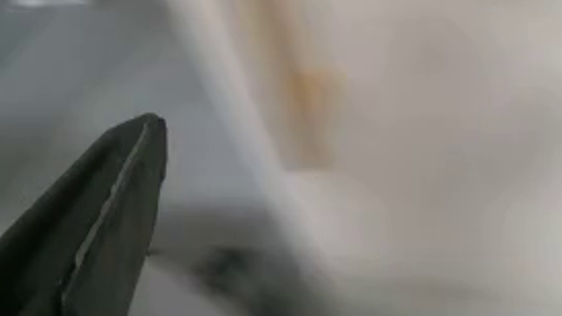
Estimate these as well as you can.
The depth at the spot at pixel (33, 126) is 93.4cm.
The depth at the spot at pixel (189, 204) is 89.6cm.
When the spot at pixel (66, 218) and the spot at pixel (171, 62) are compared by distance to the camera, the closer is the spot at pixel (66, 218).
The spot at pixel (226, 138) lies at roughly 89.3cm from the camera.
In this image, the depth of the spot at pixel (74, 44) is roughly 91.1cm.
